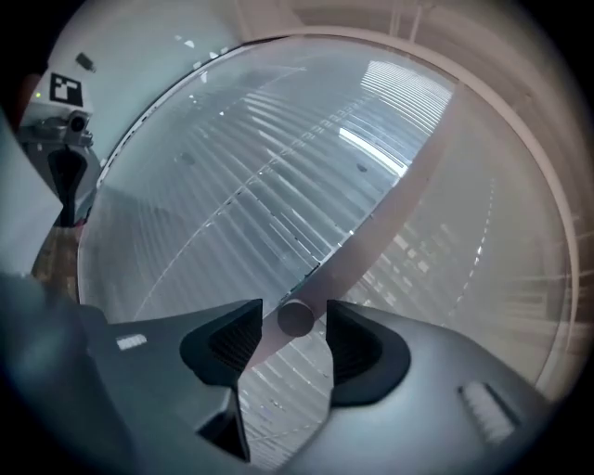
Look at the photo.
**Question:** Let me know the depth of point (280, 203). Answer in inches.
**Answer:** Its depth is about 6.1 in.

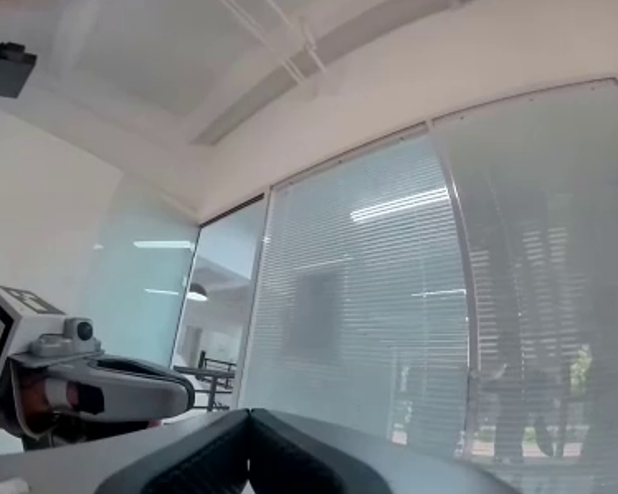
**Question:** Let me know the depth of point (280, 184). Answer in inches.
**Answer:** Its depth is about 63.1 in.

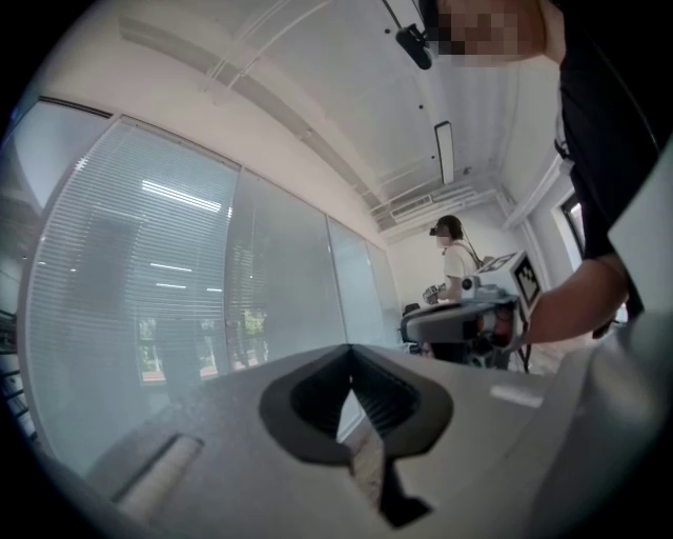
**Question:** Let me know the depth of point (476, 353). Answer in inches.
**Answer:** Its depth is about 5.2 in.

